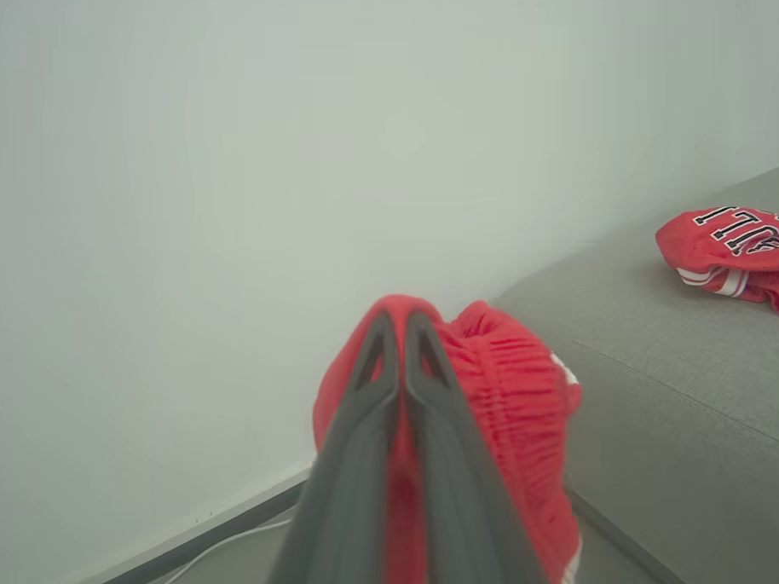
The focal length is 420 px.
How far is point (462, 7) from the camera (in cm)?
60.9
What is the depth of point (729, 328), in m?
0.454
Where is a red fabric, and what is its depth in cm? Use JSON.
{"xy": [758, 257], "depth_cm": 45.4}
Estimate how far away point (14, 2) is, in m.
0.379
